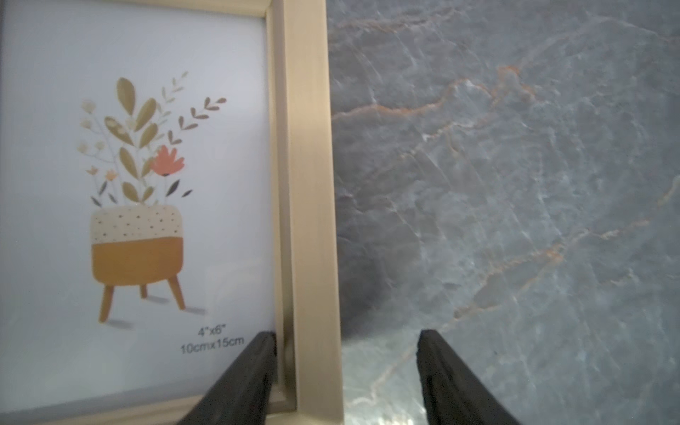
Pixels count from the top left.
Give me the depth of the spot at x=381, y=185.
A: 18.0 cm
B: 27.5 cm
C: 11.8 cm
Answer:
C
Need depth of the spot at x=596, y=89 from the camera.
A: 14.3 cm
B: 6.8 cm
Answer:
A
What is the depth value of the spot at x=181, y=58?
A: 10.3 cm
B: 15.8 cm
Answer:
A
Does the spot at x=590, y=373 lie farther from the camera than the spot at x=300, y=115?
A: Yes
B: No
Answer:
A
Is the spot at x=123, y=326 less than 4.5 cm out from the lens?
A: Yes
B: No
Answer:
B
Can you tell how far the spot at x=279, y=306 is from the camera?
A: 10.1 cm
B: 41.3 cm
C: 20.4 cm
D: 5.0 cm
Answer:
A
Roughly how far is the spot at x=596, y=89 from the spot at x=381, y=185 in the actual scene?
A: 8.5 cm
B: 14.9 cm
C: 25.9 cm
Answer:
B
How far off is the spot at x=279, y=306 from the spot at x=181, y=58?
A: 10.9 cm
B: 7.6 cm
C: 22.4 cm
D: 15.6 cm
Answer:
A
